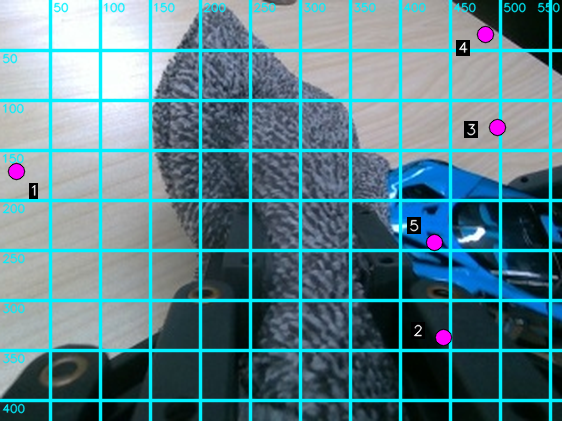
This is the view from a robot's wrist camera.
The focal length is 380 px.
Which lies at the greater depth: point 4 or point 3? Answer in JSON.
{"answer": "point 4"}
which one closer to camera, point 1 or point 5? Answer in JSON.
{"answer": "point 5"}
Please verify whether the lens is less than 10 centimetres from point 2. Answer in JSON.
{"answer": true}
